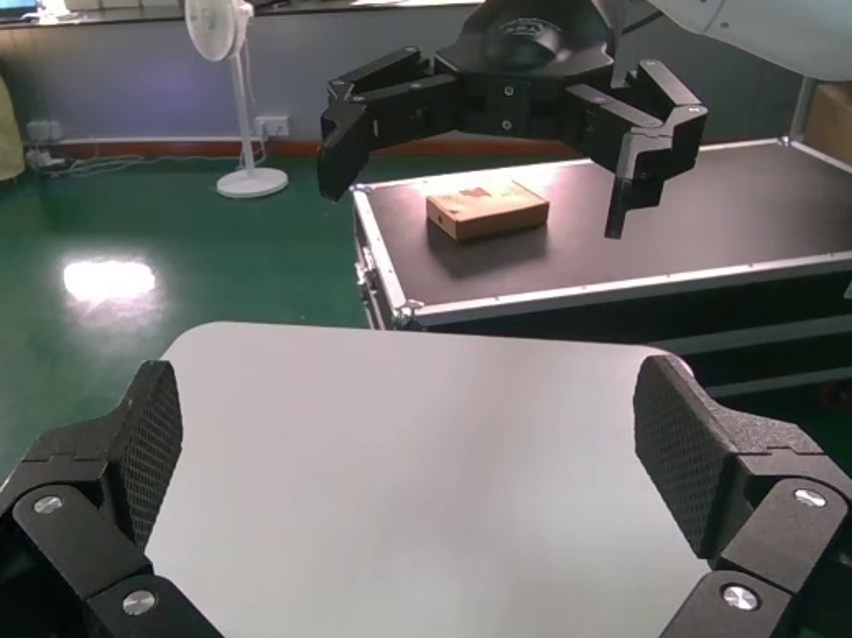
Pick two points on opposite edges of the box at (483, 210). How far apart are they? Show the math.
Real size ≈ 27.3 cm
Endpoints: (431, 221), (545, 199)
Apparent size = √((545 − 431)² + (221 − 199)²) = 116 px
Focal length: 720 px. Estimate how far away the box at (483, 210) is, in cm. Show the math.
Depth = focal length × real size ÷ apparent size = 720 × 27.3 ÷ 116 = 169.4 cm
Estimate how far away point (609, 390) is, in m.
0.72
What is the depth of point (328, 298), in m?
2.58
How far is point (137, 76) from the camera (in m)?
3.61
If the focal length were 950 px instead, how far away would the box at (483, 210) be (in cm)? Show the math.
Depth = focal length × real size ÷ apparent size = 950 × 27.3 ÷ 116 = 223.6 cm
